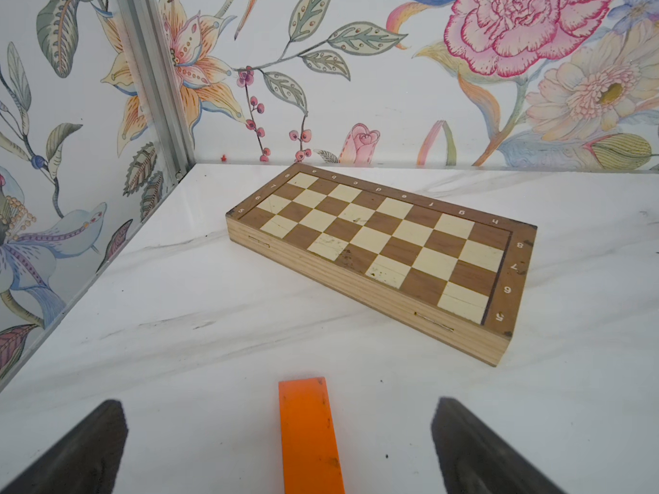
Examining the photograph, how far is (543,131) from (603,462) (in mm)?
371

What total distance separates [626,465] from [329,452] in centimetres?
14.9

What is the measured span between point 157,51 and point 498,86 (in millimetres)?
427

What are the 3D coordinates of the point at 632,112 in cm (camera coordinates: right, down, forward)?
(34.6, -14.8, 43.0)

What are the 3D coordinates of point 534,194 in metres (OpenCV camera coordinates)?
(0.214, -0.053, 0.383)

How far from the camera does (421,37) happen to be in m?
0.394

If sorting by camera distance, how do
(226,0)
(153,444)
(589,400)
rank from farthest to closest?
(226,0) → (589,400) → (153,444)

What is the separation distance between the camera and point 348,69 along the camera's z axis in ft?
1.363

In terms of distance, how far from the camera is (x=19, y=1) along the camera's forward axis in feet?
0.776

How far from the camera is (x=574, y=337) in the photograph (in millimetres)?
247

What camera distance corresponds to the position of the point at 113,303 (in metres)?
0.254

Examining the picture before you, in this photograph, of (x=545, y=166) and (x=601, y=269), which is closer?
(x=601, y=269)

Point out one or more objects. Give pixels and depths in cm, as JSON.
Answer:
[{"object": "orange block", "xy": [309, 453], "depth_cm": 16.9}, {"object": "chequered board", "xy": [378, 246], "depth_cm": 26.8}]

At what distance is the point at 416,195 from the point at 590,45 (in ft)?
0.873

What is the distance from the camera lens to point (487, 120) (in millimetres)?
442

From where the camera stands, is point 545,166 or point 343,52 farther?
point 545,166

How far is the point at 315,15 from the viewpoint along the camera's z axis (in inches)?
15.03

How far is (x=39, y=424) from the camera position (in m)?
0.182
